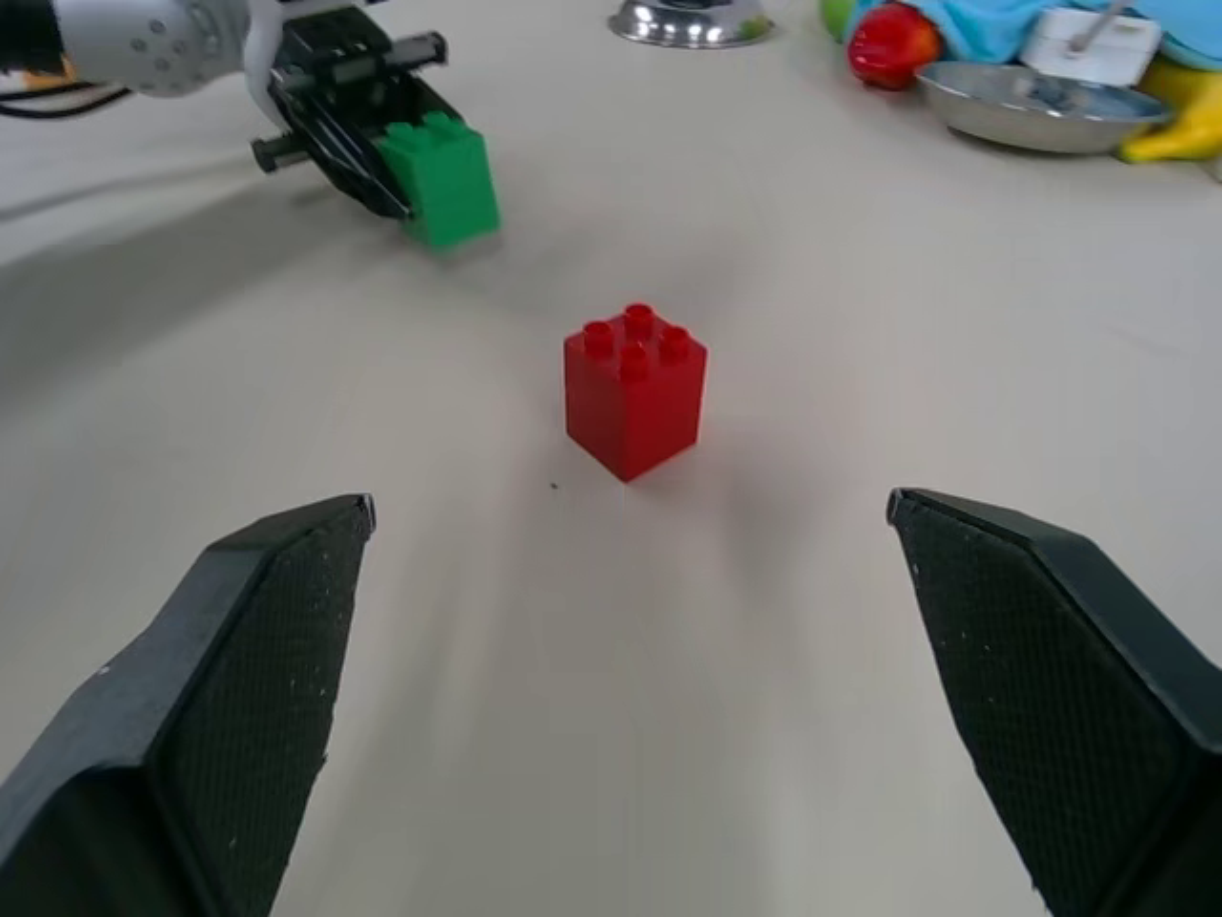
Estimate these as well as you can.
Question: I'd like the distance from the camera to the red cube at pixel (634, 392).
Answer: 21.5 cm

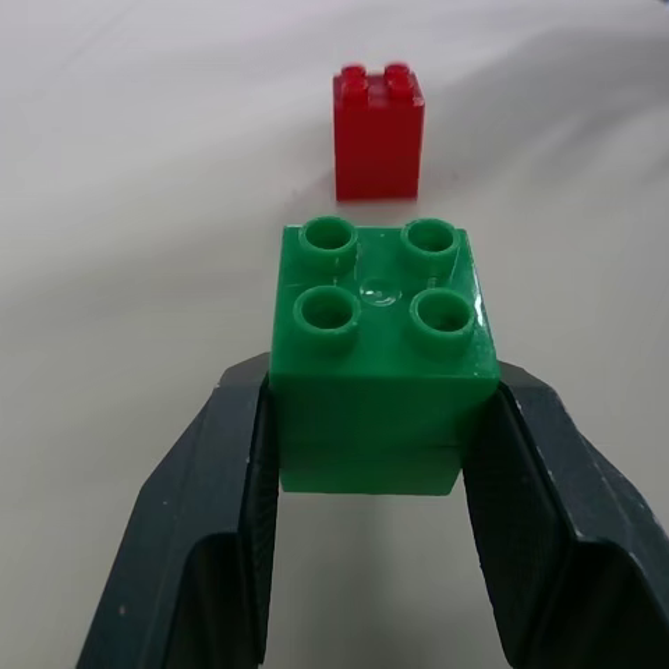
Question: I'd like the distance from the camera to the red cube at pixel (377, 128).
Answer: 20.7 cm

